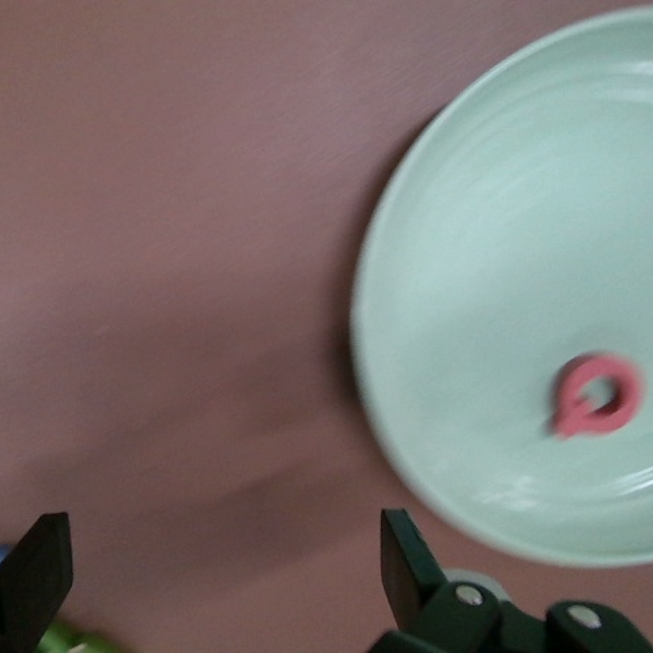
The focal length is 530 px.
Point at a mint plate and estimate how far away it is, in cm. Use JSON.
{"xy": [504, 272], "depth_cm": 20.4}
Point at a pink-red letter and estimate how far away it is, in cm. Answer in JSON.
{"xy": [599, 393], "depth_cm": 20.9}
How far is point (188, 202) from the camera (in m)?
0.20
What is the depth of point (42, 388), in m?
0.22
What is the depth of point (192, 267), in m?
0.21
